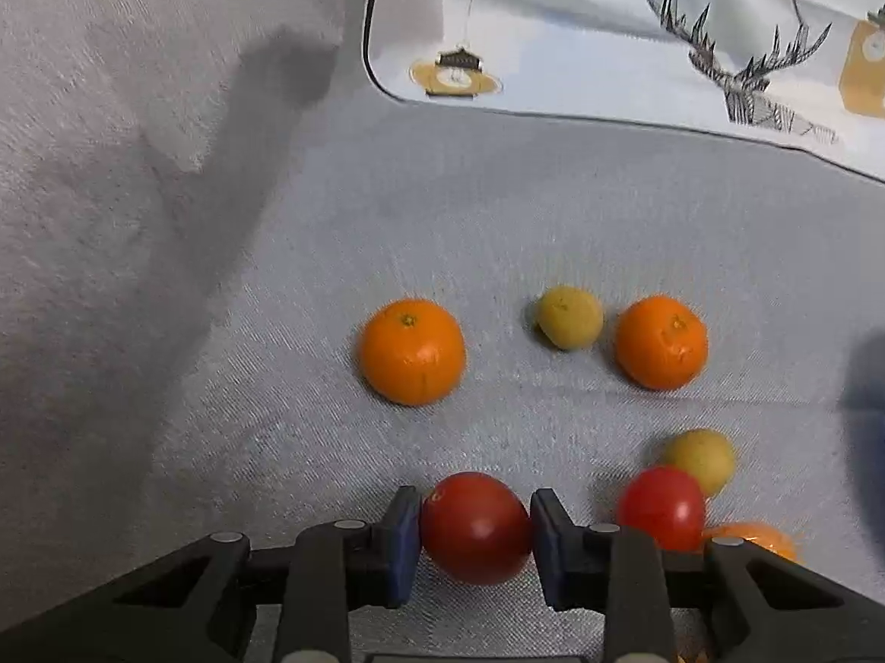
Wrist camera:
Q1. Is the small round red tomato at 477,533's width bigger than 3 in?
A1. no

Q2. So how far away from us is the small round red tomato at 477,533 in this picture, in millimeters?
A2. ~134 mm

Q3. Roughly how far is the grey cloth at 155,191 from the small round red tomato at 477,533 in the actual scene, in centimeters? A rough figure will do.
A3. ~12 cm

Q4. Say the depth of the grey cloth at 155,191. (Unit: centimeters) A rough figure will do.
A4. ~13 cm

